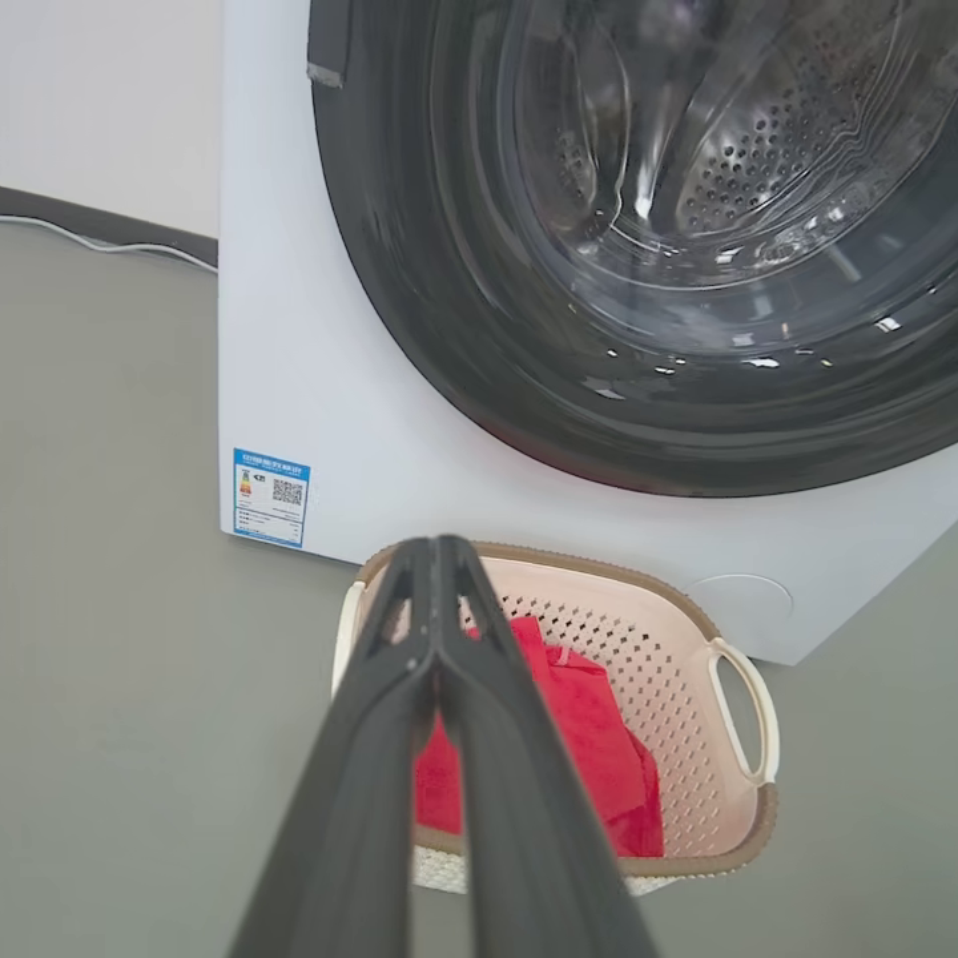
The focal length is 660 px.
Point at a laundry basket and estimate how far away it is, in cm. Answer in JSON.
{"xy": [610, 614], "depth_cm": 59.4}
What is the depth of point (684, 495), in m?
0.519
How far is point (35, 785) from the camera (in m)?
0.490
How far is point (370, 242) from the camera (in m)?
0.434
